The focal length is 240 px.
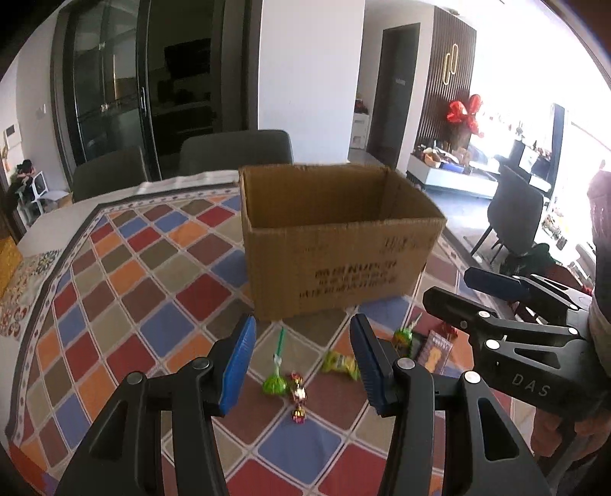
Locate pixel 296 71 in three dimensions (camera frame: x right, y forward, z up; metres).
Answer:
(-0.036, 1.022, 1.069)

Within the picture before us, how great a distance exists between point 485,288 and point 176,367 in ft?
1.096

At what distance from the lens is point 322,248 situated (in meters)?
0.221

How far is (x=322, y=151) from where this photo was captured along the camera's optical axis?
142.2cm

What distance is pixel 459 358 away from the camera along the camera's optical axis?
10.18 inches

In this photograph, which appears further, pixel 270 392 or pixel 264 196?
pixel 264 196

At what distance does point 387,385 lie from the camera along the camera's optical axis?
0.070 metres

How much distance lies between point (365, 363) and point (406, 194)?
0.956 ft

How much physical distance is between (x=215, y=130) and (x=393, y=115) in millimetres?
2572

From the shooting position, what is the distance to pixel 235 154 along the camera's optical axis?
66.8 cm

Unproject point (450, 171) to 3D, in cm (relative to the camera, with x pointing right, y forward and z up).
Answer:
(155.4, 199.0, 92.4)

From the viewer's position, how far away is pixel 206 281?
34.2cm

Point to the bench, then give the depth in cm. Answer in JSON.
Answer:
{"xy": [125, 290], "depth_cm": 31.0}

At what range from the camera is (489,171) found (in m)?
2.384

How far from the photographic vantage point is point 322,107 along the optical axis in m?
1.208

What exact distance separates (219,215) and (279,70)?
1.100 metres

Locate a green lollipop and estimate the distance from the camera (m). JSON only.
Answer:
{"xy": [276, 380], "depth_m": 0.221}

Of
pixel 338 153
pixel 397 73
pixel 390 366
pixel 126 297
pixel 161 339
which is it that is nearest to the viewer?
pixel 390 366

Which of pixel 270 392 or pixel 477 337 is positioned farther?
pixel 270 392
